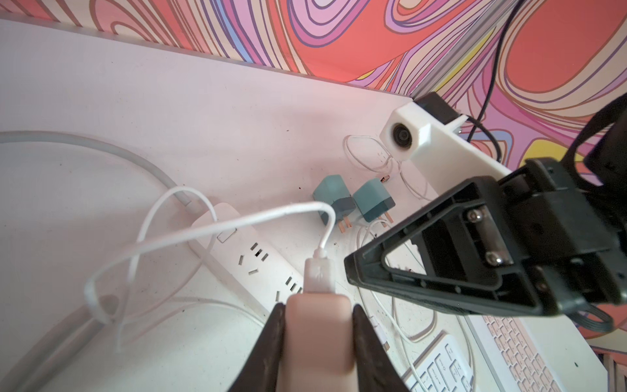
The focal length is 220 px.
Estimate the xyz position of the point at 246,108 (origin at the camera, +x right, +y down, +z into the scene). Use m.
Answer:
(-0.095, -0.110, 0.303)

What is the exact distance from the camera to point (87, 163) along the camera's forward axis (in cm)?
18.3

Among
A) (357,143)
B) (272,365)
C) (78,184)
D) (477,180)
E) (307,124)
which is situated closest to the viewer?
(272,365)

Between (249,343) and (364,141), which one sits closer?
(249,343)

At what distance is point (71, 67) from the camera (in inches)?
8.49

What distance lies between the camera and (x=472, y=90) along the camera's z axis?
60.6 centimetres

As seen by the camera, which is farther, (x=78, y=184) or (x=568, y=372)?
(x=568, y=372)

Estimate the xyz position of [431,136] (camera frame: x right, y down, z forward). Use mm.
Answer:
(87, -39, 163)

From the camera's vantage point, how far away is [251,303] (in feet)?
0.623

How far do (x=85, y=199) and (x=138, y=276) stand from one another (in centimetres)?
7.2

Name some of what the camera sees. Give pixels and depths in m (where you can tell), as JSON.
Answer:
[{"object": "pink adapter", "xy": [316, 343], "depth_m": 0.078}, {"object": "white plug", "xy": [316, 275], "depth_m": 0.092}, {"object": "table", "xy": [169, 101], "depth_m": 0.250}, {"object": "limp cable", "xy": [237, 220]}]

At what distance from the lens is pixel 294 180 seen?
282 mm

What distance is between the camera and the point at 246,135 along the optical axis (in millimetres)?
280

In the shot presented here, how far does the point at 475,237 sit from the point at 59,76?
0.364 meters

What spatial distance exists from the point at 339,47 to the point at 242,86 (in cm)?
24.4

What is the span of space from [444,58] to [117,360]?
2.730 feet

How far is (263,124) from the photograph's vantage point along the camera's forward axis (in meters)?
0.304

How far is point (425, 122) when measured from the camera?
159 millimetres
